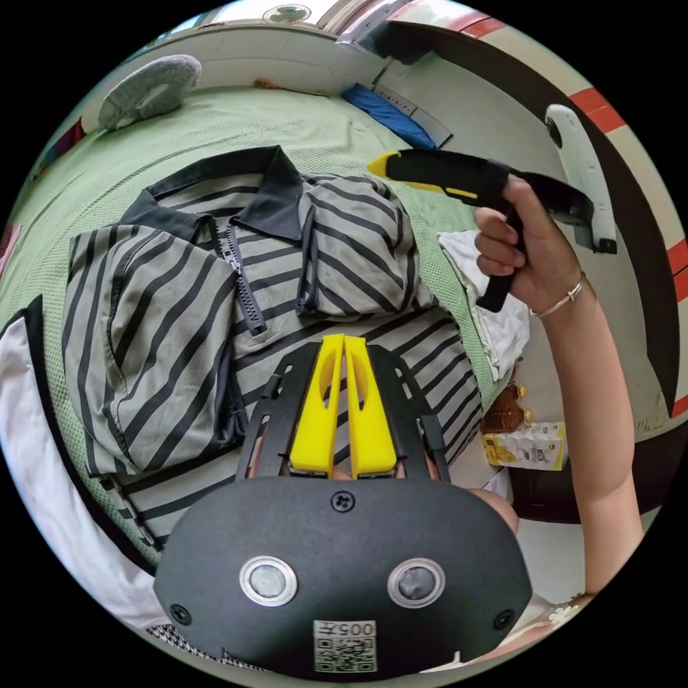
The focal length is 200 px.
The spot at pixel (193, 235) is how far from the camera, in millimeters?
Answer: ~179 millimeters
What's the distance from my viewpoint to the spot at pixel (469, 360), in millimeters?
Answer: ~346 millimeters
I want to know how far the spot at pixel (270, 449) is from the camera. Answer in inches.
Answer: ~2.5 inches
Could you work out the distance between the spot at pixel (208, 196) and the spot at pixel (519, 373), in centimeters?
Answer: ~152.5 centimeters
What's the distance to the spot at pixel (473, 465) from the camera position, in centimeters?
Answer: ~112.8 centimeters
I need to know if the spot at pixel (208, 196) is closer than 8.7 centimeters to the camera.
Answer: no
